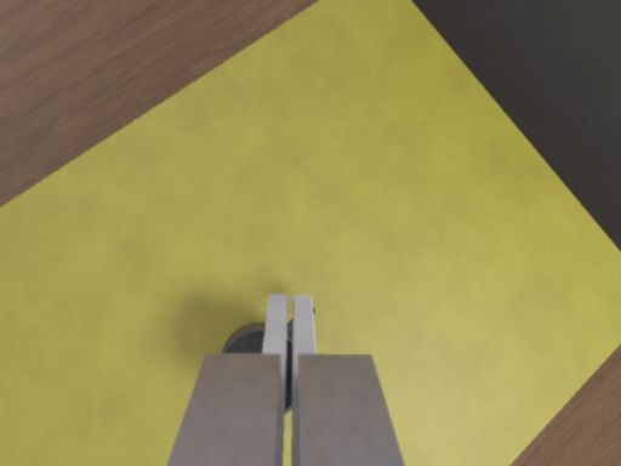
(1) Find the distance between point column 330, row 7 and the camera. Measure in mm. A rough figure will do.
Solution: About 525 mm
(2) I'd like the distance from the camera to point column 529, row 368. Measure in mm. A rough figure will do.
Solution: About 491 mm
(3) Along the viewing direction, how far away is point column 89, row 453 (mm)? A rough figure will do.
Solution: About 410 mm
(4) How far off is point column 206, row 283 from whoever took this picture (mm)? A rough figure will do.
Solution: About 452 mm
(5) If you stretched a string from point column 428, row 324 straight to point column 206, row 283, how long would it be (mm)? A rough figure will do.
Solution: About 252 mm
